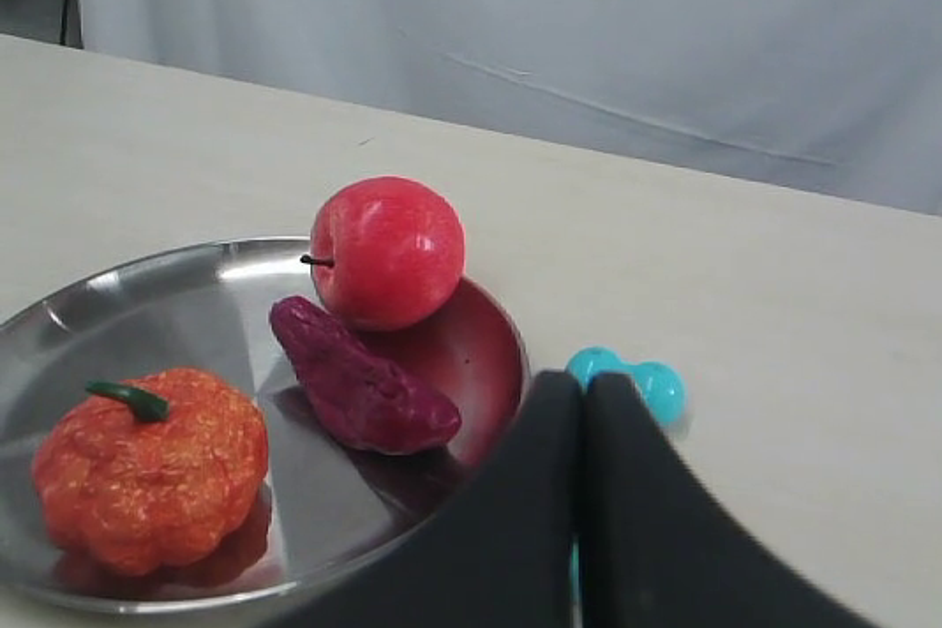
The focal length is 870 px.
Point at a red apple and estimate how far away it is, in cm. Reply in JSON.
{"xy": [385, 256], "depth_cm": 43.2}
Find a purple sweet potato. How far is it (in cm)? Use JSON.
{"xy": [371, 403], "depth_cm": 37.9}
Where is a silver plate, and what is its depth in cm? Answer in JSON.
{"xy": [189, 306], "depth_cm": 47.0}
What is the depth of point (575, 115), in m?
1.088
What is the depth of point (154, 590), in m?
0.313
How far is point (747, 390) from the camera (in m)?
0.449
